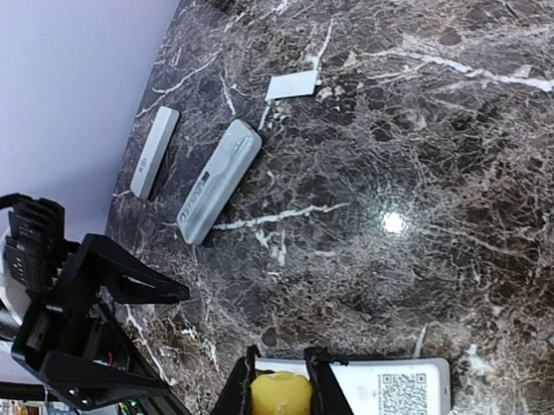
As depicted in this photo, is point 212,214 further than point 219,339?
Yes

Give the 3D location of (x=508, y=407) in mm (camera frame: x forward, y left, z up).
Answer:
(125, -118, -103)

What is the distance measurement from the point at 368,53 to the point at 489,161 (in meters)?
0.132

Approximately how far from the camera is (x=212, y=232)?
33.6 cm

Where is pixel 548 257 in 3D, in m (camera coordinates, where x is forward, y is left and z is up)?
(0.131, -0.135, -0.026)

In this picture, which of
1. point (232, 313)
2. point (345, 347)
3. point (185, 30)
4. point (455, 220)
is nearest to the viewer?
point (455, 220)

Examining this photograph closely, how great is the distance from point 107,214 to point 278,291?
20.65 inches

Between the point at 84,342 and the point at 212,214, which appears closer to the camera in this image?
the point at 84,342

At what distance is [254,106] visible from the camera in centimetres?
33.2

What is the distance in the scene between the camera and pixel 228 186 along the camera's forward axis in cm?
31.3

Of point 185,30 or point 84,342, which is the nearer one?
point 84,342

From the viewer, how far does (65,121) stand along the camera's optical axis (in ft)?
1.846

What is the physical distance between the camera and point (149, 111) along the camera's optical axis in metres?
0.567

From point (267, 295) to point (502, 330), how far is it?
0.574 ft

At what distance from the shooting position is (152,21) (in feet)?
2.134

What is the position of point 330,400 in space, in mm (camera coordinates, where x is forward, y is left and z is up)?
(70, -12, -45)

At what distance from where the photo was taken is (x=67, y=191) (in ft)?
1.907

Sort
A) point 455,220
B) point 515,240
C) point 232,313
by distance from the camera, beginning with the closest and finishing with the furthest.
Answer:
point 515,240
point 455,220
point 232,313

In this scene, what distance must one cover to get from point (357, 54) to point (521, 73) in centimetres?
13.2

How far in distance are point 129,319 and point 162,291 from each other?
0.858ft

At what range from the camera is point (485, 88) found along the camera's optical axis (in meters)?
0.170

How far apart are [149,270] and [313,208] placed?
0.129m

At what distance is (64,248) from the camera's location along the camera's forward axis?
0.569 feet
